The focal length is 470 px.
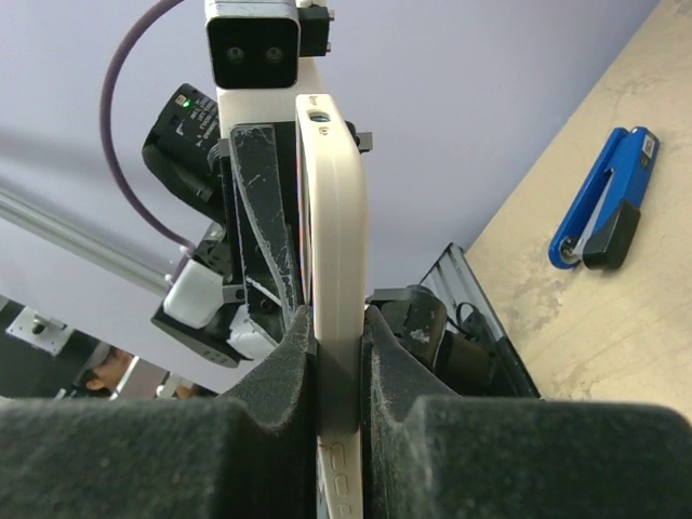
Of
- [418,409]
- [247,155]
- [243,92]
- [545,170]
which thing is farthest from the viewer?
[545,170]

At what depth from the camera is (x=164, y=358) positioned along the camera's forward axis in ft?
3.333

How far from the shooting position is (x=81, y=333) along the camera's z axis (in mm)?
1140

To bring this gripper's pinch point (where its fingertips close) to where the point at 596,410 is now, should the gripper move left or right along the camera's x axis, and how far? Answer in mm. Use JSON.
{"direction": "right", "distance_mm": 20}

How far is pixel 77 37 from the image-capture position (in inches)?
24.41

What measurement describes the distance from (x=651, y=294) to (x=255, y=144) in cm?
33.4

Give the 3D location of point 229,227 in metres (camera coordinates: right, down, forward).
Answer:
(-0.062, -0.017, 0.252)

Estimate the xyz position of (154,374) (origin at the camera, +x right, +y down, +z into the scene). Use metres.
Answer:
(-0.489, 0.294, 1.189)

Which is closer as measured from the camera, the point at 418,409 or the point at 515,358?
the point at 418,409

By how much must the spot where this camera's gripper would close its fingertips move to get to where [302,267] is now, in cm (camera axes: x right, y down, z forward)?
(-1.7, -1.4, 4.6)

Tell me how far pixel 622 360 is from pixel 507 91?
1.364ft

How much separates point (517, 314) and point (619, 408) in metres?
0.517

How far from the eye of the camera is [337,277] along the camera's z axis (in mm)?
109

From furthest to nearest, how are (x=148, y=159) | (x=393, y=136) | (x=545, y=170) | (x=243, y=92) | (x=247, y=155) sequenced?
(x=393, y=136) → (x=545, y=170) → (x=148, y=159) → (x=243, y=92) → (x=247, y=155)

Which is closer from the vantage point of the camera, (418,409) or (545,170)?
(418,409)

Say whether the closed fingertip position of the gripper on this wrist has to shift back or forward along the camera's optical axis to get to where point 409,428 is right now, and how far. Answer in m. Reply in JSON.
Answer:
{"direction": "back", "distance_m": 0.111}

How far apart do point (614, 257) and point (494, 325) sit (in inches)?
6.55

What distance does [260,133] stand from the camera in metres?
0.221

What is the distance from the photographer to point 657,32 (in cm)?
53.8

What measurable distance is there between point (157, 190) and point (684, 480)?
75.8 centimetres

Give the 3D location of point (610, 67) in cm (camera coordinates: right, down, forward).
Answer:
(33.6, -24.4, 59.4)

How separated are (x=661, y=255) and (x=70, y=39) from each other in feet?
2.391

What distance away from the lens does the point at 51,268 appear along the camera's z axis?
36.93 inches

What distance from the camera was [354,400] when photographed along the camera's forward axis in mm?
112

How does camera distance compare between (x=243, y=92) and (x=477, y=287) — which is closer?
(x=243, y=92)

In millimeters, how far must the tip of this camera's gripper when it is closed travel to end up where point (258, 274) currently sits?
101

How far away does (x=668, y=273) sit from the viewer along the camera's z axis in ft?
1.203
